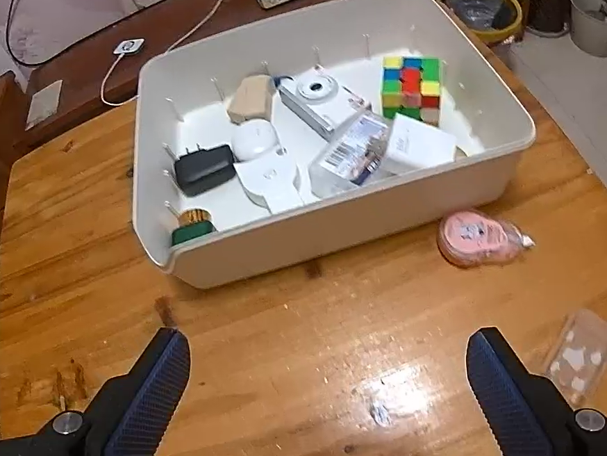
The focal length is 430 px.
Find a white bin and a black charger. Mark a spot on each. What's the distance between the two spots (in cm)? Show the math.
White bin: pixel (343, 242), depth: about 33.6 cm
Black charger: pixel (204, 169), depth: about 38.7 cm
Difference in the image plane: about 14.3 cm
Depth difference = 38.7 - 33.6 = 5.1 cm
Distance = sqrt(difference in the image plane^2 + depth difference^2) = sqrt(14.3^2 + 5.1^2) = 15.2 cm
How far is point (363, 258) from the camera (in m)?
0.345
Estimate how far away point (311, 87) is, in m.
0.423
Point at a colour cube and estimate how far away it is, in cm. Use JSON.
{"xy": [411, 86], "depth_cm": 36.1}
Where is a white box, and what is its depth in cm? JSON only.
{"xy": [417, 148], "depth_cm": 32.6}
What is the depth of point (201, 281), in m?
0.327
